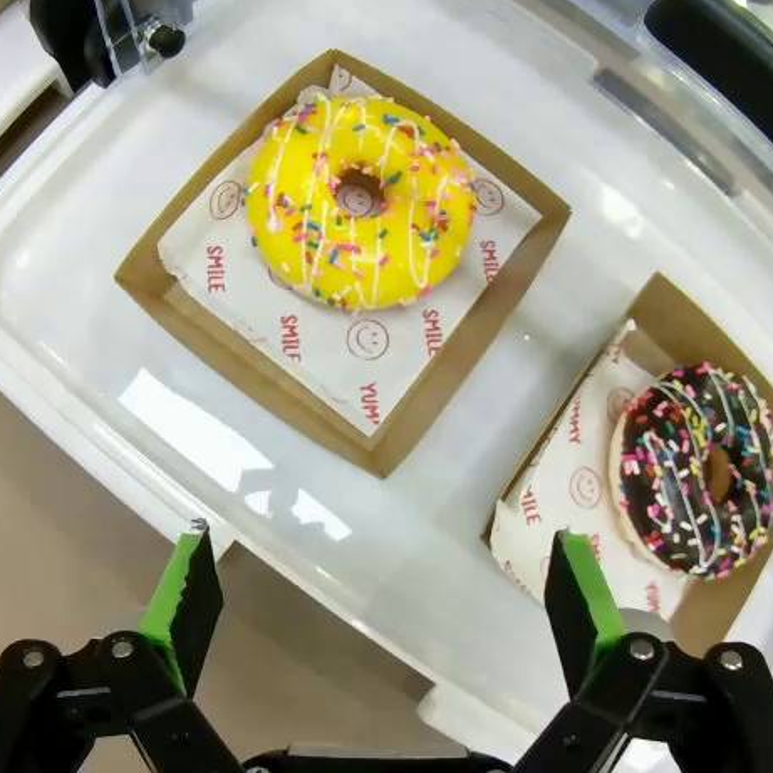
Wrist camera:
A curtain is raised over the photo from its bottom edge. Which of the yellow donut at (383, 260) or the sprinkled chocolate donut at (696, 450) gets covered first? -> the sprinkled chocolate donut
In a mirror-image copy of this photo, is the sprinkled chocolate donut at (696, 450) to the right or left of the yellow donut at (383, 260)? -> left
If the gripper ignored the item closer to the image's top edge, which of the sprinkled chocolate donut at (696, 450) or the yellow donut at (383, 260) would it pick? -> the sprinkled chocolate donut
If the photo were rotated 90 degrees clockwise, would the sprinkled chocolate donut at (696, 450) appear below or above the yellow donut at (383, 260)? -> below
